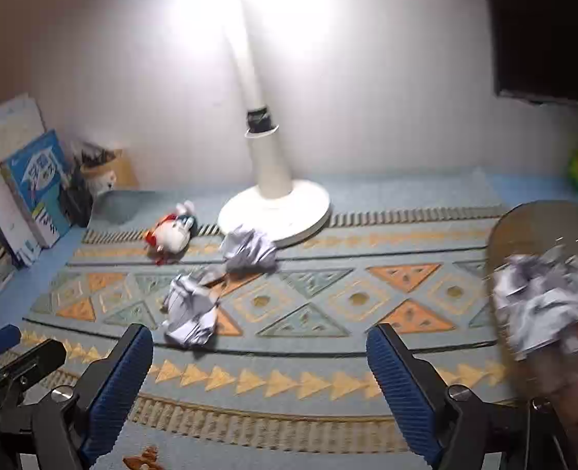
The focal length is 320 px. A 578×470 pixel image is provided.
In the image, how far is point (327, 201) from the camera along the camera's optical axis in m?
0.428

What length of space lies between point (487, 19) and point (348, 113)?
274 millimetres

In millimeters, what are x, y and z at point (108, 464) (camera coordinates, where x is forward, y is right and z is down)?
(183, -147, 194)

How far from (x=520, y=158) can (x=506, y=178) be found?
0.156 ft

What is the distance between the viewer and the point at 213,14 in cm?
37.3

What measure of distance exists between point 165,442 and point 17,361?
0.501 ft

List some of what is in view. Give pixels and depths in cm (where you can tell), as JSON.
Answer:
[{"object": "paper ball", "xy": [249, 251], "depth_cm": 34.5}, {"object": "brown bowl", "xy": [564, 223]}, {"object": "white desk lamp", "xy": [275, 202], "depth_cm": 45.3}, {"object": "small plush toy", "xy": [172, 233], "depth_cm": 40.1}]

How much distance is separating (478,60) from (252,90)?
33.6 centimetres

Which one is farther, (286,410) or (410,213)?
(410,213)

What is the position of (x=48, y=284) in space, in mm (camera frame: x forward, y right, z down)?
(413, -396, 80)

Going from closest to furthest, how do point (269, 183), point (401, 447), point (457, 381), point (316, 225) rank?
point (401, 447), point (457, 381), point (316, 225), point (269, 183)

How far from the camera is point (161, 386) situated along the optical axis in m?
0.250

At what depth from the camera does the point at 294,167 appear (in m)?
0.503

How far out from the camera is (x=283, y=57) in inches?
16.02

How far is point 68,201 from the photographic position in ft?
1.724

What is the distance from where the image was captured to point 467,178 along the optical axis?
441mm

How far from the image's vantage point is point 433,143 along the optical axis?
0.445 m

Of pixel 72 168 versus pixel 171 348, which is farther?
pixel 72 168
